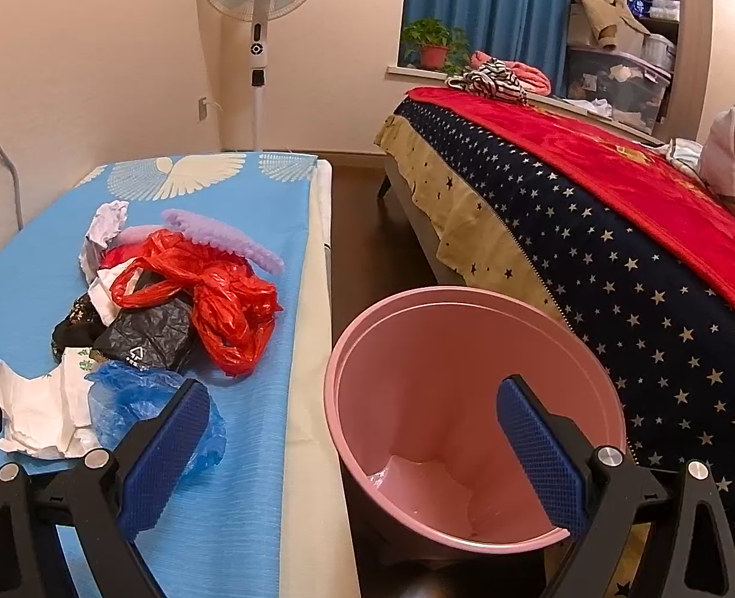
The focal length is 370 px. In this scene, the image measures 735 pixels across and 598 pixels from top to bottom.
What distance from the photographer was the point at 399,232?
1210mm

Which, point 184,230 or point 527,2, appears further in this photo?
point 527,2

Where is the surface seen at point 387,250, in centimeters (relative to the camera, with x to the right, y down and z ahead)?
(6.1, -15.0, 111.4)

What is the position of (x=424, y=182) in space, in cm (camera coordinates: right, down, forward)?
(12.7, -25.7, 77.3)

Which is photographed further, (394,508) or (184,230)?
(184,230)

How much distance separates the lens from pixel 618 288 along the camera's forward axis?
10.20 inches

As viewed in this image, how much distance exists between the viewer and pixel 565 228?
331 mm

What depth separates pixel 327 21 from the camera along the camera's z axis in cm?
119.3

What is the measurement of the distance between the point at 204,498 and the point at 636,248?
0.35 metres

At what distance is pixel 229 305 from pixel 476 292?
0.23 metres

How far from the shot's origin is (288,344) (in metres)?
0.25

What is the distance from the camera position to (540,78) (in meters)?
1.44

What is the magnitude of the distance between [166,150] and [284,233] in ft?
2.66

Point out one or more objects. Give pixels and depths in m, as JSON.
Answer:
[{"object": "bin", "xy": [471, 405], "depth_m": 0.410}]

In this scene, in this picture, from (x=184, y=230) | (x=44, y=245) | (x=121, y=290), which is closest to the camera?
(x=121, y=290)

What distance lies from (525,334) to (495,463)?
0.569 ft

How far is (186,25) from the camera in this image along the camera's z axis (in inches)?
32.27

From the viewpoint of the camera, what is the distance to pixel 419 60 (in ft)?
5.18
